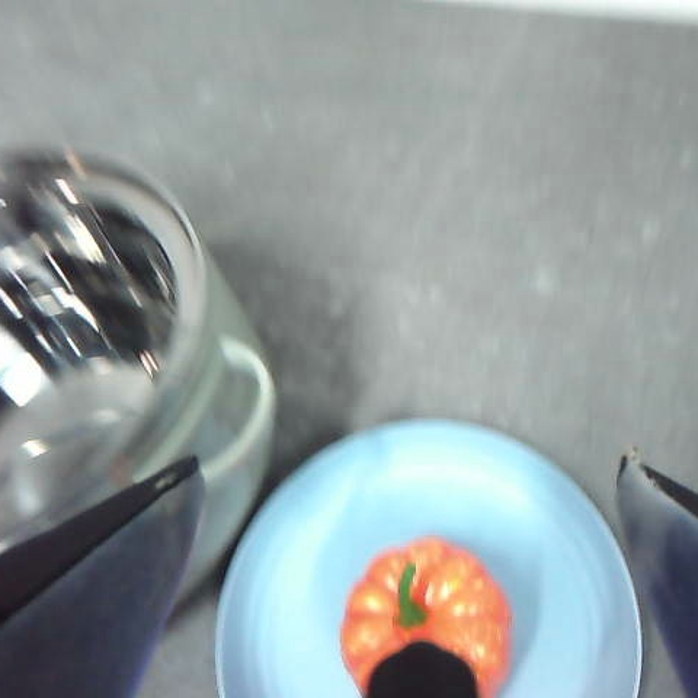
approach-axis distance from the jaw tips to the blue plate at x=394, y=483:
8.0 inches
